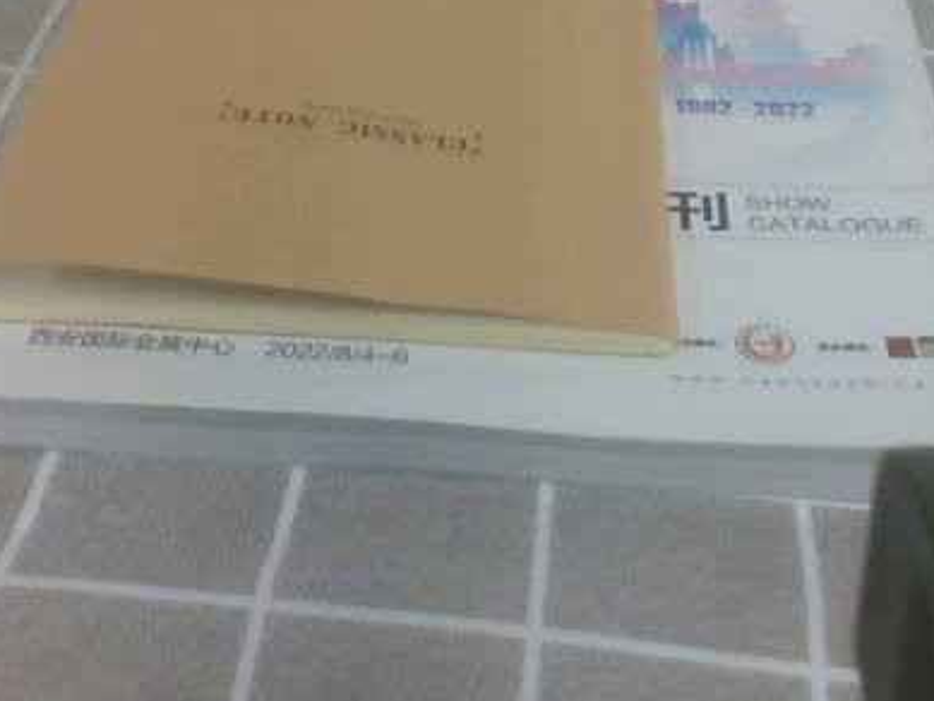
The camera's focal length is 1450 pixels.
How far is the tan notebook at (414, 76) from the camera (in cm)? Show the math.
True size ≈ 13.9 cm
Opposite edges: (49, 57), (655, 90)
Size in pixels = √((655 - 49)² + (90 - 57)²) = 607 px
Distance = focal length · true size / size in pixels = 1450 · 13.9 / 607 = 33.2 cm
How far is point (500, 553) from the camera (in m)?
0.259
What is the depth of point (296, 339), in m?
0.284
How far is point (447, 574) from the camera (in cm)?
25.6
